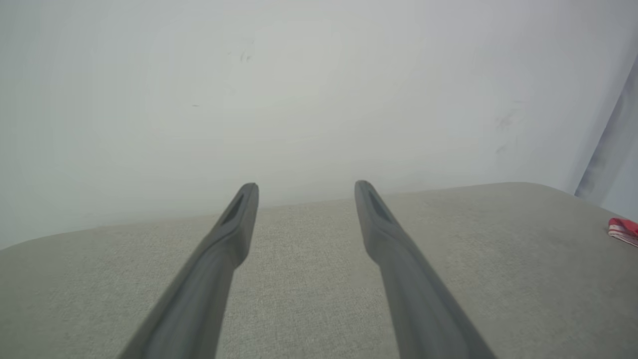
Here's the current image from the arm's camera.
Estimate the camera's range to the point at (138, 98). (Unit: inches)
The camera is 18.2 inches from the point at (138, 98).
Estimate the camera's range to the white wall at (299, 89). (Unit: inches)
The camera is 20.8 inches from the white wall at (299, 89).
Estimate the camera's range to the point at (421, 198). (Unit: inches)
The camera is 18.8 inches from the point at (421, 198).
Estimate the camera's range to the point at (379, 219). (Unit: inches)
The camera is 3.2 inches from the point at (379, 219).
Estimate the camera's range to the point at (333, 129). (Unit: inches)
The camera is 23.0 inches from the point at (333, 129).
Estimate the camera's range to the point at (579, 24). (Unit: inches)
The camera is 25.8 inches from the point at (579, 24).
